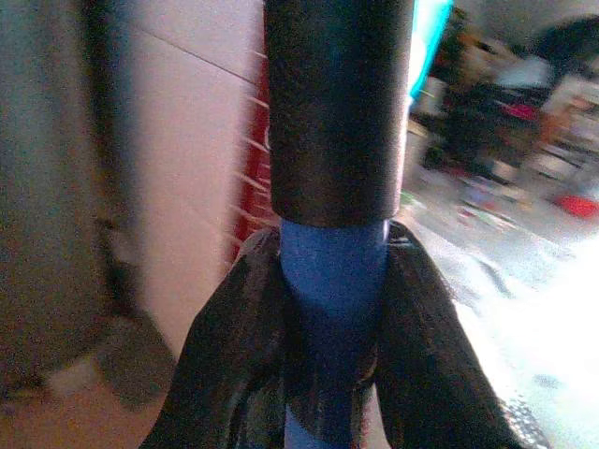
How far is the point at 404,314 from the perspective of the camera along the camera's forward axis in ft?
0.221

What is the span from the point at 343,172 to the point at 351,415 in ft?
0.189

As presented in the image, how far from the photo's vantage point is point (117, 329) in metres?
0.885

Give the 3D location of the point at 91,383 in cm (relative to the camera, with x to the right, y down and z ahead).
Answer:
(-47.8, 37.1, 86.0)

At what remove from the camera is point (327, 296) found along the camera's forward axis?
7.1 centimetres

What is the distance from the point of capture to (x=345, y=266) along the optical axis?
0.222 ft

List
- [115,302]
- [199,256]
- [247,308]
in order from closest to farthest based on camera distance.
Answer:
[247,308], [199,256], [115,302]

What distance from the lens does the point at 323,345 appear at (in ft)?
0.251

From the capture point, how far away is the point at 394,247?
0.077m

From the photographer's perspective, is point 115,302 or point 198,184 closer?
point 198,184

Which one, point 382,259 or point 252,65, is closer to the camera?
point 382,259

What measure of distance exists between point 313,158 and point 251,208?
423mm

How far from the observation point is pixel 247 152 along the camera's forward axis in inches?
18.13

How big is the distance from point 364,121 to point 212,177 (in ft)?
1.630

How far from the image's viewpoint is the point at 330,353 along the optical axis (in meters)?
0.077

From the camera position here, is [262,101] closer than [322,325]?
No

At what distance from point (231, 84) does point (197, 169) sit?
15.7cm

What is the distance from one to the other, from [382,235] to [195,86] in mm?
507

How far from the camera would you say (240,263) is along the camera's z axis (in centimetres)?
7.8

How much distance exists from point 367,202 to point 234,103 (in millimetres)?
428

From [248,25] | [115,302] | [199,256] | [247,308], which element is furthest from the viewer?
[115,302]

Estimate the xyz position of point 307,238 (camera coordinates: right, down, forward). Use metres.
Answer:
(0.001, 0.003, 0.067)

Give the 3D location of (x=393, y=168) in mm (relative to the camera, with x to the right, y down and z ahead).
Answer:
(16, -9, 66)
